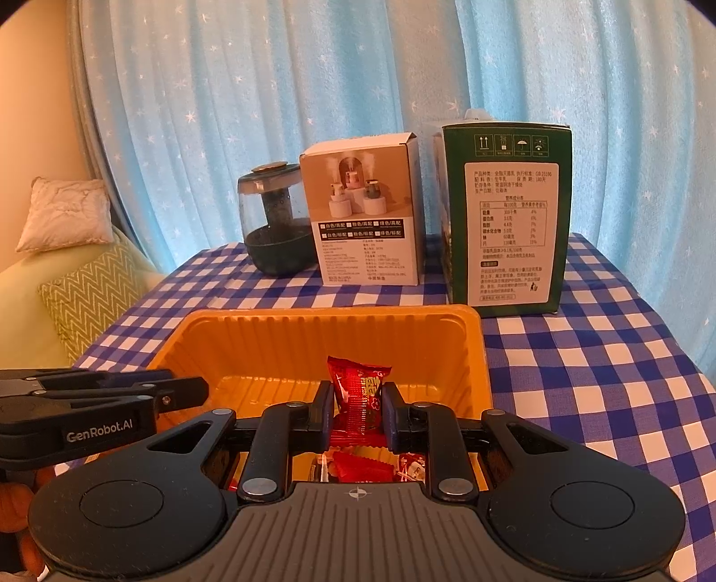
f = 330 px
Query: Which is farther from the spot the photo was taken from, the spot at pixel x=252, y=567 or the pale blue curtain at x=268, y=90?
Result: pale blue curtain at x=268, y=90
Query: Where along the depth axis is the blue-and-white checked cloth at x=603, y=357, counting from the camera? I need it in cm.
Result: 26.2
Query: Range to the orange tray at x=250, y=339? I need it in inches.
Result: 11.8
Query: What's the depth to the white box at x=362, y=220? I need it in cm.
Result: 40.3
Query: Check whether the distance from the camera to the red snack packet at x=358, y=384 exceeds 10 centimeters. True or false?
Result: true
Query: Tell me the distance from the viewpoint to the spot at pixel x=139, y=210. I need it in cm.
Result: 111.4
